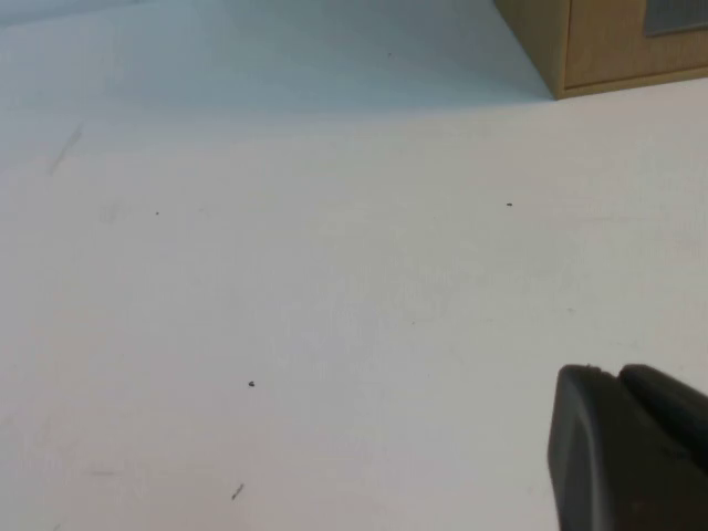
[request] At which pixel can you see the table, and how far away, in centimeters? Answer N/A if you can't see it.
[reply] (277, 277), 32.3cm
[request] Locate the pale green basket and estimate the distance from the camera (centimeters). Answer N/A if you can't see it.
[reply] N/A
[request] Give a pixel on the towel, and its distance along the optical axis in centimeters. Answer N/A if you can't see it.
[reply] N/A
